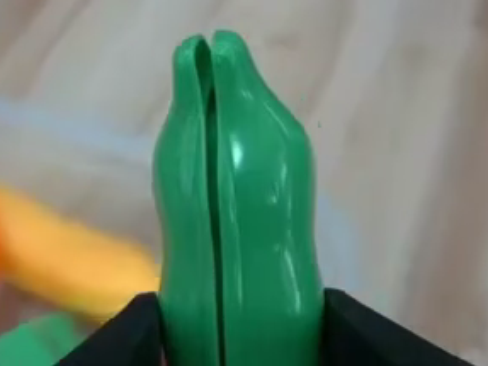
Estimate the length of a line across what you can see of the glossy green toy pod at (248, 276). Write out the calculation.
True span ~ 2.7 cm
Edges: (161, 279), (319, 275)
Span in pixels = sqrt((319 - 161)**2 + (279 - 275)**2) = 158 px
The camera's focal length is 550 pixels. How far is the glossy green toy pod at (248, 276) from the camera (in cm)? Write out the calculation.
Depth = focal length * true span / span in pixels = 550 * 2.7 / 158 = 9.4 cm
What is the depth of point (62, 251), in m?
0.207
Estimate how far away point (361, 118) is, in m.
0.296
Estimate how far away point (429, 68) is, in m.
0.316
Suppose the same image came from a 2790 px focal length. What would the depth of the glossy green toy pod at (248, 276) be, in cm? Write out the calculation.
Depth = focal length * true span / span in pixels = 2790 * 2.7 / 158 = 47.7 cm
